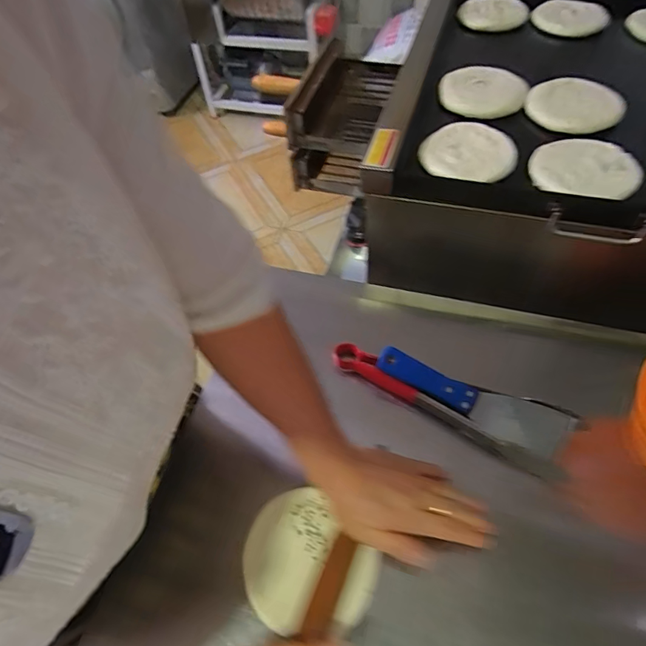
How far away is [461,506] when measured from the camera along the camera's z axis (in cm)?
42.2

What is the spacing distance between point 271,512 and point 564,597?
416 millimetres

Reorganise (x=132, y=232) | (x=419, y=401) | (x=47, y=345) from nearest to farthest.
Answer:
1. (x=47, y=345)
2. (x=132, y=232)
3. (x=419, y=401)

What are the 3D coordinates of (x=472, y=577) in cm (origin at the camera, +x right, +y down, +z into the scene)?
(22.2, 37.9, 63.4)

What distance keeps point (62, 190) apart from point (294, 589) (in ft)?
1.284

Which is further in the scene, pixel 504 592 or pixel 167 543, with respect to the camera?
pixel 504 592

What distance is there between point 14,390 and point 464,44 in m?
0.879

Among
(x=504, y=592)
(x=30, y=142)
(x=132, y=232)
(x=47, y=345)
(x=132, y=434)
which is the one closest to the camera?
(x=30, y=142)

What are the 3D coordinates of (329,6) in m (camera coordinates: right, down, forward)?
(0.026, -1.239, 1.752)

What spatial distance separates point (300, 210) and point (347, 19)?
986 millimetres

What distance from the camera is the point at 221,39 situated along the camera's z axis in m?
1.994

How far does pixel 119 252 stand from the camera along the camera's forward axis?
0.232m

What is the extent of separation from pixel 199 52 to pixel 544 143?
1.943 meters

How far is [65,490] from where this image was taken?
0.751 ft

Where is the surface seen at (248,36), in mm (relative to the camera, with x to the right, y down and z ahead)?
(-320, -1235, 1931)

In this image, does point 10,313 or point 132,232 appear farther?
point 132,232

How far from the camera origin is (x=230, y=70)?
6.816 feet

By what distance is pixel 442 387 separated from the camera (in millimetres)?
494

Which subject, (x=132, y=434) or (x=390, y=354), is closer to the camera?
(x=132, y=434)

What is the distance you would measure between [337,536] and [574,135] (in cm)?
60.6

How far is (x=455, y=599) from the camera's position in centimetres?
63.0

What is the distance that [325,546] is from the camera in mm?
435

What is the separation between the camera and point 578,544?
1.842 feet
